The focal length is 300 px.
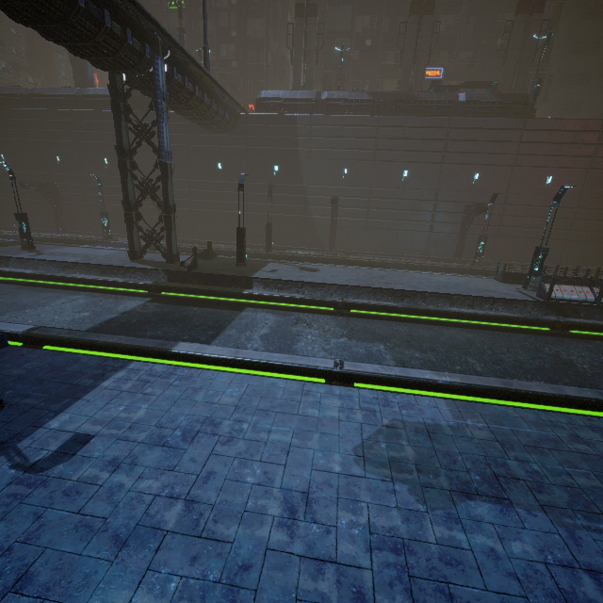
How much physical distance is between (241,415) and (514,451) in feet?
16.4

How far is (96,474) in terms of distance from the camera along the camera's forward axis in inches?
176

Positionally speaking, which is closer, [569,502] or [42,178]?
[569,502]

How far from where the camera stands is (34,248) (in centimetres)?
2141

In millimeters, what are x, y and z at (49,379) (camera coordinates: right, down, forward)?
(-5581, 1721, 6676)

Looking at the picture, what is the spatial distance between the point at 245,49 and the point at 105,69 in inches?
1099

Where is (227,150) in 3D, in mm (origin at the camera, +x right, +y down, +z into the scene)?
(-7126, -14569, 29047)

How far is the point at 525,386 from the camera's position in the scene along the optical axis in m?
8.11

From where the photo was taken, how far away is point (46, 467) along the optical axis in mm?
4523

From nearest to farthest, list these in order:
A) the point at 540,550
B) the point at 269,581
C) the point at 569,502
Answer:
the point at 269,581, the point at 540,550, the point at 569,502

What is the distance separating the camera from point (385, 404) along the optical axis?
21.1 ft

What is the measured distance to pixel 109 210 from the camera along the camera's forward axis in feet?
106

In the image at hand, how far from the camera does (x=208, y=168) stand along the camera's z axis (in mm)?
29969

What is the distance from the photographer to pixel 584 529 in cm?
406

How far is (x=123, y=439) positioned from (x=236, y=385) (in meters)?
2.34

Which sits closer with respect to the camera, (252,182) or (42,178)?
(252,182)

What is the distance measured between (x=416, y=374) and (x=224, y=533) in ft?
20.7

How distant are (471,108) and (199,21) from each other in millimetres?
33340

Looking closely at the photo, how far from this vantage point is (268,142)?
1117 inches

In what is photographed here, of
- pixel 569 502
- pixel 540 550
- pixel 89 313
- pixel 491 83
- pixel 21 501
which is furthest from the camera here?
pixel 491 83

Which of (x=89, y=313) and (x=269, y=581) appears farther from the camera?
(x=89, y=313)

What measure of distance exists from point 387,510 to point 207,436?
122 inches

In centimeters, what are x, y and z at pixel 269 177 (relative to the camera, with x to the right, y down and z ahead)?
(-308, -1210, 2944)
